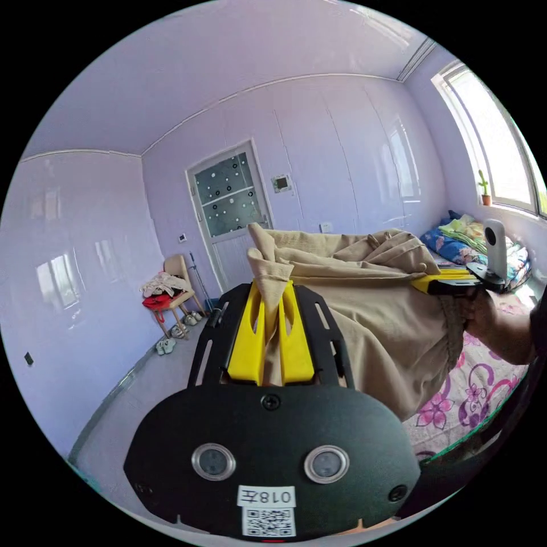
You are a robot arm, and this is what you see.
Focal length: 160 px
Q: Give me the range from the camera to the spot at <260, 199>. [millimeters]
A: 1540
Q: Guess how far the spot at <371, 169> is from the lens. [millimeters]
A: 1212
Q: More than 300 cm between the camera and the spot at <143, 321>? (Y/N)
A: N
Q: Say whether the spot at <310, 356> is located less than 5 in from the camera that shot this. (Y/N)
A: Y
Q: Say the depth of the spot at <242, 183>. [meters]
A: 1.516
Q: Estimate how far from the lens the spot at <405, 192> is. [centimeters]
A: 121.2
